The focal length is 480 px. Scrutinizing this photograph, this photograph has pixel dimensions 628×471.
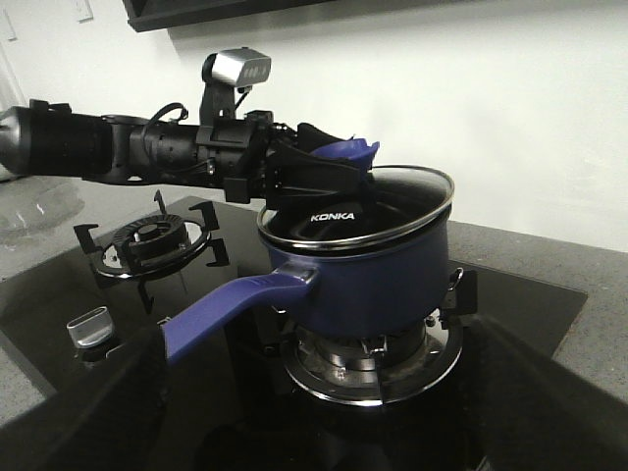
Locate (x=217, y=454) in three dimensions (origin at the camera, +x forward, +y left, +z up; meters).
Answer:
(0.391, 0.081, -0.185)

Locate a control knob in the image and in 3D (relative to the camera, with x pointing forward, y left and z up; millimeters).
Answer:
[91, 329], at (536, 251, -115)

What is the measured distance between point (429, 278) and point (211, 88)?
0.230 metres

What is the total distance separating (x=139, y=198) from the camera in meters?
1.023

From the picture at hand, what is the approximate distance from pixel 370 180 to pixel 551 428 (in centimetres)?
36.3

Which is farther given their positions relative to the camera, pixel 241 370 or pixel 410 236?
pixel 241 370

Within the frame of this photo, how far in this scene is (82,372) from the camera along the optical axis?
517mm

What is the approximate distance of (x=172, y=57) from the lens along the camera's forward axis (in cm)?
98.6

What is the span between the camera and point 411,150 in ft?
2.259

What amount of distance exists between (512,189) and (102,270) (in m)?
0.585

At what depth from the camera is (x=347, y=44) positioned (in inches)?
27.04

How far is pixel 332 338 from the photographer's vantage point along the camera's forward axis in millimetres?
394

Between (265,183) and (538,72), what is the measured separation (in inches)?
13.95

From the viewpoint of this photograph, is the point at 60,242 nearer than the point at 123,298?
No

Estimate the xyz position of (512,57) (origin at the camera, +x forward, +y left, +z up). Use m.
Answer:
(0.551, -0.222, 0.191)

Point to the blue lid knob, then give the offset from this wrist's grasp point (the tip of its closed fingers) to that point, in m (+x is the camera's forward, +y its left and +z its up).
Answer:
[348,152], offset (0.284, -0.025, 0.093)

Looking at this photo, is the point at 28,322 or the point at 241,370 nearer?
the point at 241,370

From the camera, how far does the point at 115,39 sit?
1101 millimetres

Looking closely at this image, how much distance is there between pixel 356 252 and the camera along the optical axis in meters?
0.347
